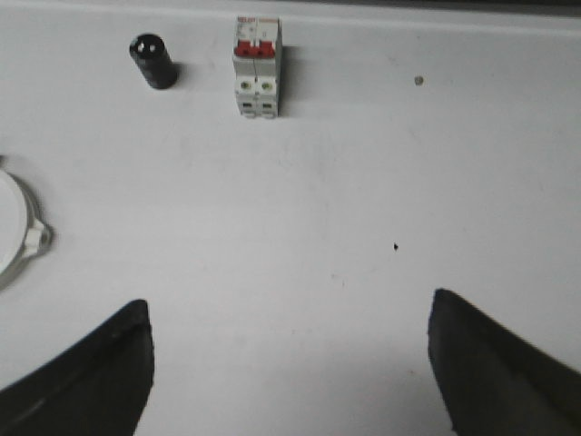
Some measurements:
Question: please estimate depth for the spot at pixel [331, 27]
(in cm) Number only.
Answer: 44.5

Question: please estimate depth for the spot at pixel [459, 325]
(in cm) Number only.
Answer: 9.7

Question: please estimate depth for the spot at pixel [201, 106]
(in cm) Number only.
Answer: 41.8

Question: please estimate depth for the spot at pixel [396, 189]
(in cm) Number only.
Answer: 39.3

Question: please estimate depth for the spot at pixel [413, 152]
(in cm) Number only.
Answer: 40.4

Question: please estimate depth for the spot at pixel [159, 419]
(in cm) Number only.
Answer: 33.9

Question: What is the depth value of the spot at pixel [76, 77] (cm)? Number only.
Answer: 42.8

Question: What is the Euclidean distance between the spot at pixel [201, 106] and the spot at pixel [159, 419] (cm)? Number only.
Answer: 26.6

